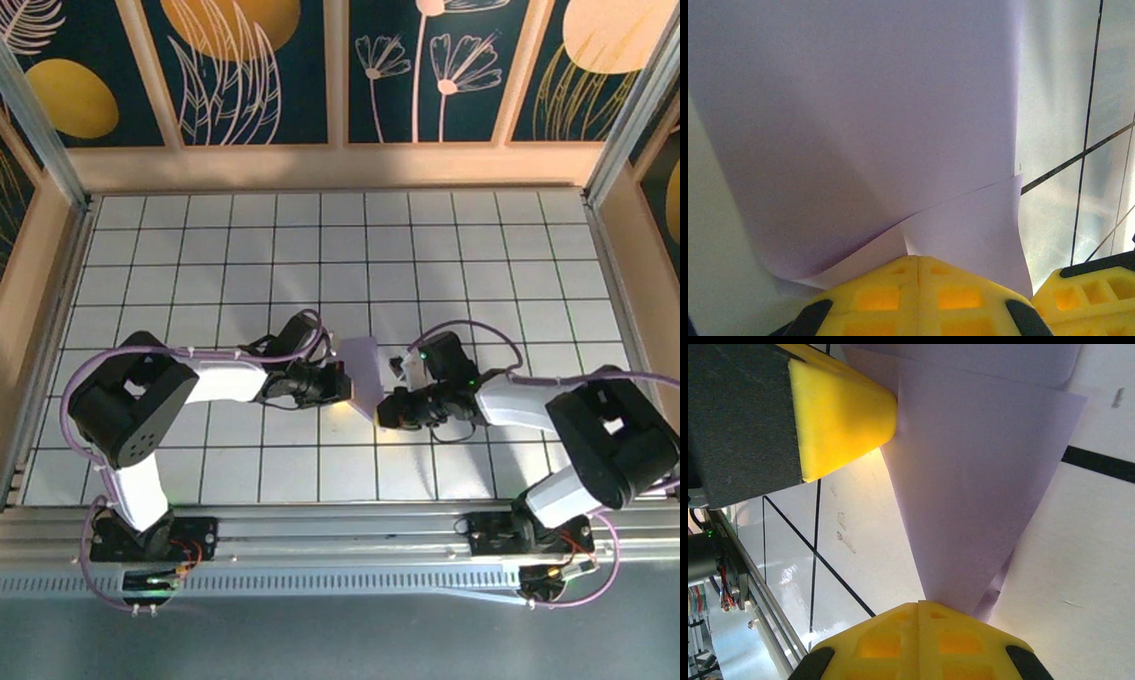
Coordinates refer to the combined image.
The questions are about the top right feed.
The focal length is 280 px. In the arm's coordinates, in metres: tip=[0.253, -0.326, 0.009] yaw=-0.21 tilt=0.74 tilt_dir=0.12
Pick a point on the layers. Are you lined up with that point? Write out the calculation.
Layers: pixel (898, 140)
Going straight down, the gripper lands at: (911, 268)
Gap right in the picture: about -0.005 m
Gap up in the picture: about 0.045 m
Picture right, in the arm's axes = (cos(yaw), sin(yaw)) = (cos(-0.21), sin(-0.21)) = (0.978, -0.208)
Picture up, in the arm's axes = (-sin(yaw), cos(yaw)) = (0.208, 0.978)
Move = gap right * picture right + gap up * picture up = -0.005 * (0.978, -0.208) + 0.045 * (0.208, 0.978) = (0.004, 0.045) m
New position = tip + move = (0.253, -0.326) + (0.004, 0.045) = (0.257, -0.281) m
Length of the move = sqrt(0.004^2 + 0.045^2) = 0.045 m
Lined up (within 0.02 m)? 0.045 >= 0.02, so no
